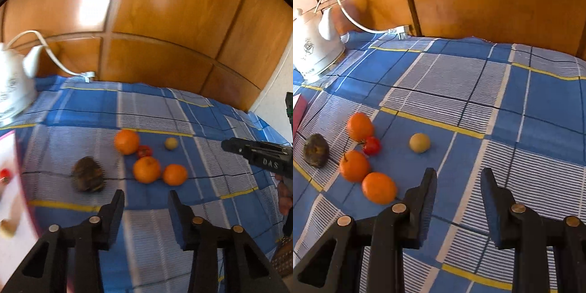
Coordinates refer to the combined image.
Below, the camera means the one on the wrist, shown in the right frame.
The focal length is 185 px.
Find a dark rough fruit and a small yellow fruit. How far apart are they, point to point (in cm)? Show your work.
Dark rough fruit: at (316, 150), depth: about 20.4 cm
Small yellow fruit: at (419, 143), depth: about 21.2 cm
Offset in the image plane: about 15.8 cm
Depth offset = 21.2 - 20.4 = 0.8 cm
Straight-line distance = sqrt(offset in the image plane^2 + depth offset^2) = sqrt(15.8^2 + 0.8^2) = 15.8 cm
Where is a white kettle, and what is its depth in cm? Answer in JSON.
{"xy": [312, 49], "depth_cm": 30.7}
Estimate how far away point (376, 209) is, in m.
0.179
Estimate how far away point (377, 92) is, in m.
0.294
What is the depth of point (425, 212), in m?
0.079
